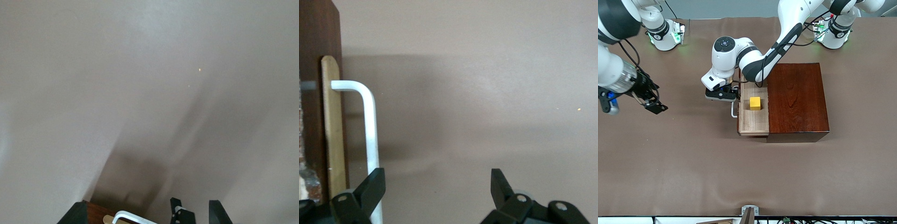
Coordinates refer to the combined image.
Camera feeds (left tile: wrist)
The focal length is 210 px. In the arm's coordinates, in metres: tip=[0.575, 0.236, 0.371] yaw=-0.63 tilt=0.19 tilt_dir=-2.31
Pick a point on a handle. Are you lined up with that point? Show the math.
Handle: at (131, 217)
Where the gripper would land: (159, 108)
Offset right in the picture ≈ -0.058 m
Offset up in the picture ≈ -0.209 m
Picture right, in the arm's axes = (cos(yaw), sin(yaw)) = (cos(-0.63), sin(-0.63)) = (0.808, -0.589)
Picture up, in the arm's axes = (-sin(yaw), cos(yaw)) = (0.589, 0.808)
Move = offset right × picture right + offset up × picture up = -0.058 × (0.808, -0.589) + (-0.209) × (0.589, 0.808) = (-0.170, -0.135) m
Target = tip + move = (0.575, 0.236) + (-0.170, -0.135) = (0.405, 0.101) m
Distance to move = √((-0.170)² + (-0.135)²) = 0.217 m
Lined up (within 0.02 m)? 0.217 ≥ 0.02, so no
